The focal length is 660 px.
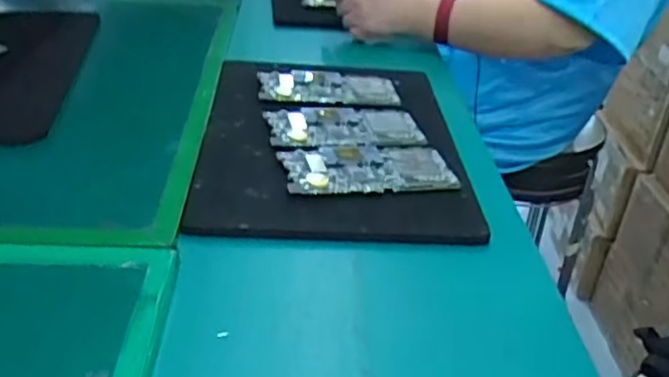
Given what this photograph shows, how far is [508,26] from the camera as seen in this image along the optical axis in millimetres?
915

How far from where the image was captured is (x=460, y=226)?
1.774 feet

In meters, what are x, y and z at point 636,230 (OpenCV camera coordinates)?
(0.635, 0.088, 1.383)

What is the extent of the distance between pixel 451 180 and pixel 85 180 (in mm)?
319

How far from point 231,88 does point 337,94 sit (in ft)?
0.382

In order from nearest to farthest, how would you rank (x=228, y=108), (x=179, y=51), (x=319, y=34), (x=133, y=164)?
(x=133, y=164) < (x=228, y=108) < (x=179, y=51) < (x=319, y=34)

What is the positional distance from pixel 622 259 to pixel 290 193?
1.058 meters

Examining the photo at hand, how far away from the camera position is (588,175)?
46.82 inches

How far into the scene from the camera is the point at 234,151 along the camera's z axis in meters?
0.606

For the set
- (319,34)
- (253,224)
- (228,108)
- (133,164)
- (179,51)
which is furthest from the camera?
(319,34)

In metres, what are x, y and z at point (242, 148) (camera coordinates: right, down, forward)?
(-0.085, -0.037, 0.608)

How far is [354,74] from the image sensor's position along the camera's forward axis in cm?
77.6

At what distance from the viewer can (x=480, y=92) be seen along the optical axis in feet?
3.228

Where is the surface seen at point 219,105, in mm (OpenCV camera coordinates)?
(-120, -86, 685)

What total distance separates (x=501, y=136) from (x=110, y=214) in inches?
26.81

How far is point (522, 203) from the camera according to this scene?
116.3cm

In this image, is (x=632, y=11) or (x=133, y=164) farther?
(x=632, y=11)

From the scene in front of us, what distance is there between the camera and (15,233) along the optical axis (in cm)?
47.9

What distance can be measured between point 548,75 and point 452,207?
1.603 ft

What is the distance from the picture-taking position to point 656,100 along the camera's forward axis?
139.5 cm

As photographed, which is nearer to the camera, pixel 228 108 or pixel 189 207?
pixel 189 207

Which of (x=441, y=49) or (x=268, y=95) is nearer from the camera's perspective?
(x=268, y=95)

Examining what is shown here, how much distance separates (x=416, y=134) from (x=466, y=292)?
0.607ft
